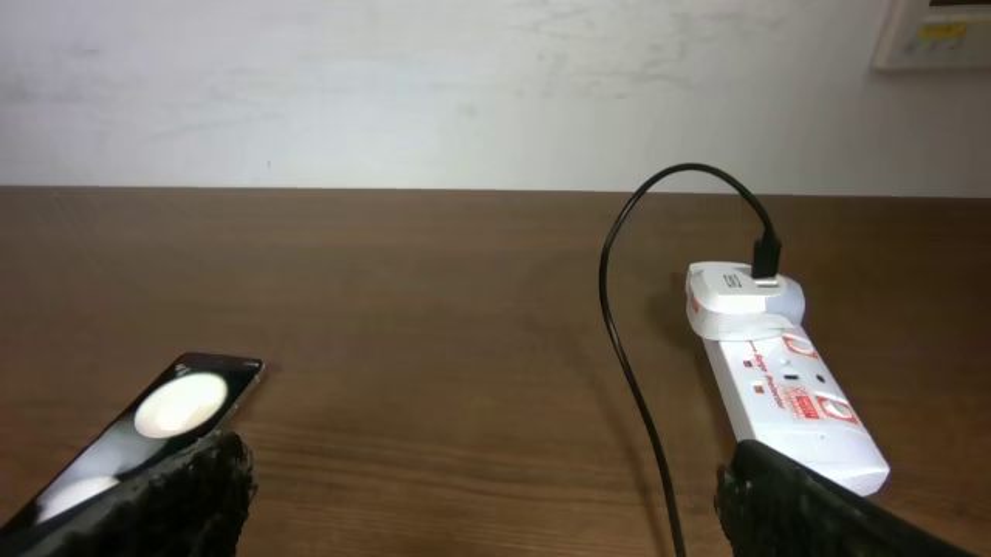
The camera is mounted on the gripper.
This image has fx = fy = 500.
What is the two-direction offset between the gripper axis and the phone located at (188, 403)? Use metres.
It's 0.206 metres to the left and 0.146 metres down in the gripper's frame.
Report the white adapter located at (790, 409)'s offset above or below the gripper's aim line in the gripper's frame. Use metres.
Go 0.117 metres down.
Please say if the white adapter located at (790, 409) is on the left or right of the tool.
The white adapter located at (790, 409)? right.
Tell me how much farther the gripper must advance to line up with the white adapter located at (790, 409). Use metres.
It's 0.159 metres.
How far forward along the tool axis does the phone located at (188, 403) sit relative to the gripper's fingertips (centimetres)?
19.8 centimetres.
